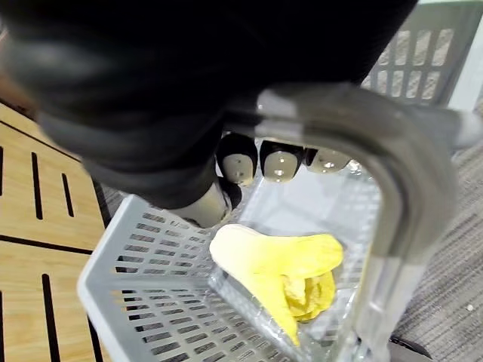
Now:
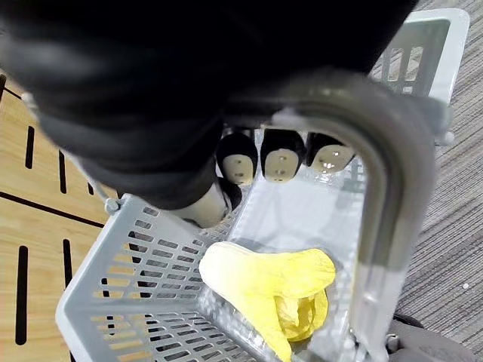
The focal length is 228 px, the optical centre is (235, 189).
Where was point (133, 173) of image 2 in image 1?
on the gripper
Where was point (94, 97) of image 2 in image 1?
on the gripper
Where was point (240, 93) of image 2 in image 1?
on the gripper
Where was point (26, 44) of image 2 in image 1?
on the gripper
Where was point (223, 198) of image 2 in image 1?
on the gripper
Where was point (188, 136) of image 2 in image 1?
on the gripper
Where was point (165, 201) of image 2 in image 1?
on the gripper
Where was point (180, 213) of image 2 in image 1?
on the gripper
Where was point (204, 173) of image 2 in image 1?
on the gripper
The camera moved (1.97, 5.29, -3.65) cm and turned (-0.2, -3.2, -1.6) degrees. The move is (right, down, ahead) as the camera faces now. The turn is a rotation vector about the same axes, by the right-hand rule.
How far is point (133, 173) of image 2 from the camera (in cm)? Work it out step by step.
In image 1: it moves with the camera, so can't triangulate
Estimated depth ≈ 6.4 cm
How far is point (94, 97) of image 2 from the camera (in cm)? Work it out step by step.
In image 1: it moves with the camera, so can't triangulate
Estimated depth ≈ 4.6 cm
